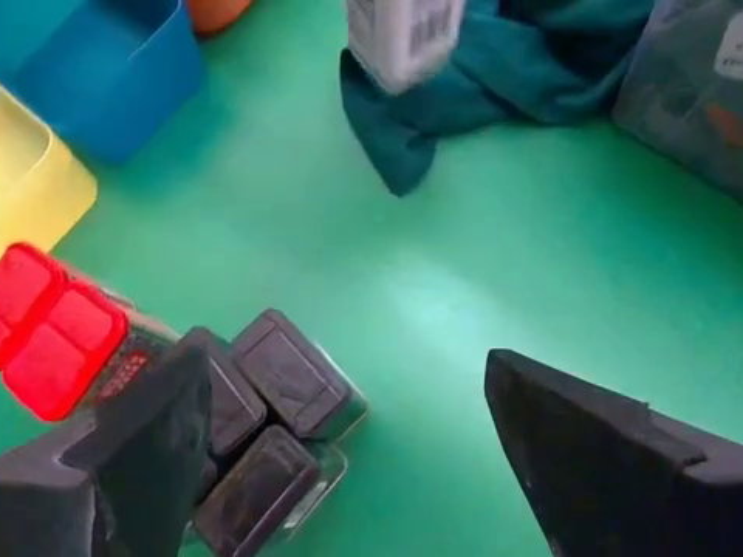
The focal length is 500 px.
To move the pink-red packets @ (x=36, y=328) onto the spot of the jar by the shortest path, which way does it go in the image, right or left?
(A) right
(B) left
(A) right
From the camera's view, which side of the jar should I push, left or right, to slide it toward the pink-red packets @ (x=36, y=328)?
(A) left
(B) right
(B) right
